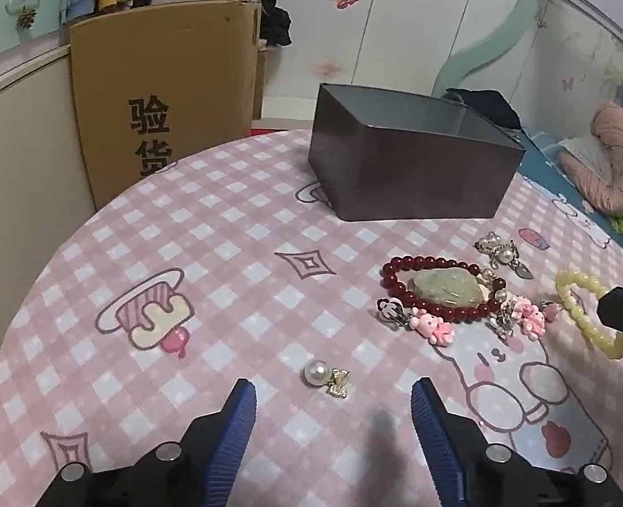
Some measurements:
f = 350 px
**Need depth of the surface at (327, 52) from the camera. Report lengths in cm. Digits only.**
133.3

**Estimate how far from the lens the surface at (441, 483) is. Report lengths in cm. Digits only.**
7.1

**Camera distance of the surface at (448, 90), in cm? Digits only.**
133.1

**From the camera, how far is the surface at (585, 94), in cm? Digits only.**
135.2

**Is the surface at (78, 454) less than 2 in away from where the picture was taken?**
No.

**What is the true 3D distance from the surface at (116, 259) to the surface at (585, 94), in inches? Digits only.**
87.2

